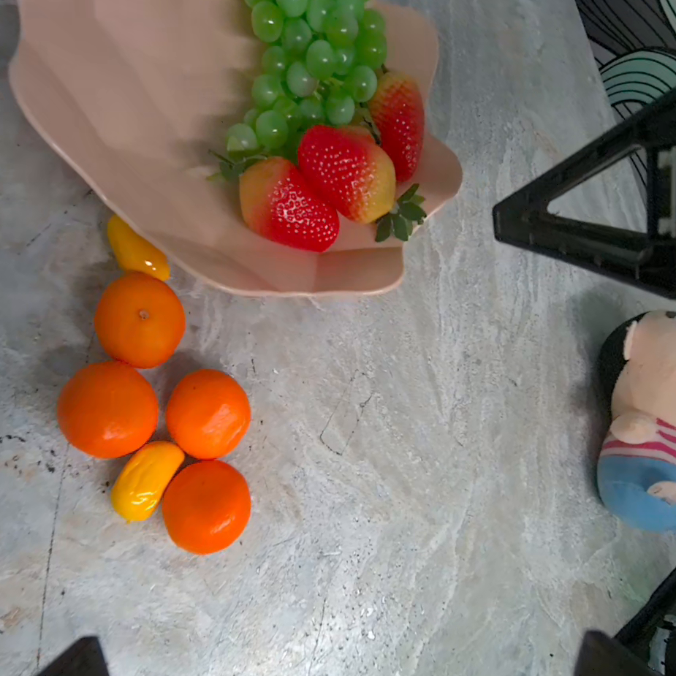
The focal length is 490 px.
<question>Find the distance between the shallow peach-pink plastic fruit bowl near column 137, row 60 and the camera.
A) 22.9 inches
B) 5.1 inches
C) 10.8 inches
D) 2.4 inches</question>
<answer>C</answer>
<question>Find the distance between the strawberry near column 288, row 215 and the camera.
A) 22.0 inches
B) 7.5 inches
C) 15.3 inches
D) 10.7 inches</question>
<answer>D</answer>
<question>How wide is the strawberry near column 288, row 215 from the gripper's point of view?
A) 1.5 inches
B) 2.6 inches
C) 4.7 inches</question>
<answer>A</answer>
